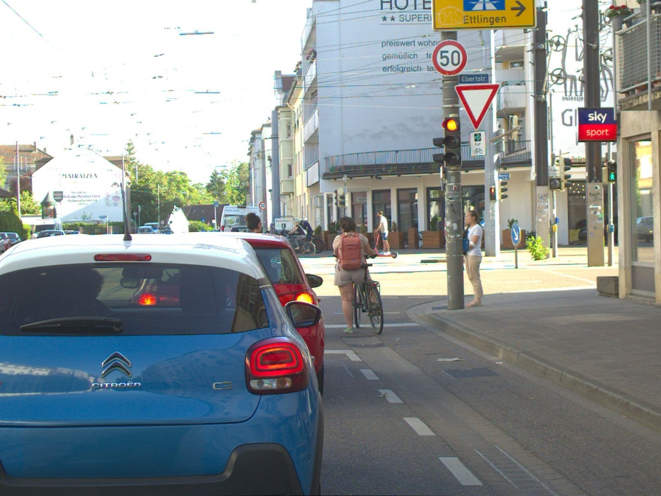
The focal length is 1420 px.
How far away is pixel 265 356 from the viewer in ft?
18.9

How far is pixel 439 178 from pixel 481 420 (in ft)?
195

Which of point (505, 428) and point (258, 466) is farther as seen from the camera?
point (505, 428)

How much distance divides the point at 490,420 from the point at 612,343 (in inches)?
193

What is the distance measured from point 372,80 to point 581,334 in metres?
57.6

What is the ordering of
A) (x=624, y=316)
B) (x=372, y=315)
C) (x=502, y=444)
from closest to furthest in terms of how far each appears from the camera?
(x=502, y=444), (x=624, y=316), (x=372, y=315)

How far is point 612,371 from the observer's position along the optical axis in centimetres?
1322

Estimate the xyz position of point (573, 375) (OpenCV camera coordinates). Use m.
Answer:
(2.25, 1.17, 13.13)

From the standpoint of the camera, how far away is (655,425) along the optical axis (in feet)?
34.0

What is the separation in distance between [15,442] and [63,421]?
8.2 inches

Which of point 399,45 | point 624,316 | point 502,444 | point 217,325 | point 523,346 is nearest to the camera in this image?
point 217,325

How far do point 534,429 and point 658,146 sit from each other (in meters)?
13.3

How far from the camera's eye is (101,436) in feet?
17.7

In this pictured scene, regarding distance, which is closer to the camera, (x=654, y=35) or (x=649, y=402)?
(x=649, y=402)

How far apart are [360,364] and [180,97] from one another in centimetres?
3072

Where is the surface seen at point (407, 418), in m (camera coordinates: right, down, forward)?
(0.62, 1.36, 11.42)

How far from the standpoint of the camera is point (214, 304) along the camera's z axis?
18.7 feet

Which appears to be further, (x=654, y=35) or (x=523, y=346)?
(x=654, y=35)

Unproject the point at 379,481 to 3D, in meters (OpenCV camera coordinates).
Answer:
(0.30, 1.40, 8.59)

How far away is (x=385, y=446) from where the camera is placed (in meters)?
10.0

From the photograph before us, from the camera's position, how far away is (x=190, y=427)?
18.3ft

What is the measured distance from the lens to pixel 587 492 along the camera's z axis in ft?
27.1

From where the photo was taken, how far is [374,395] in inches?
512
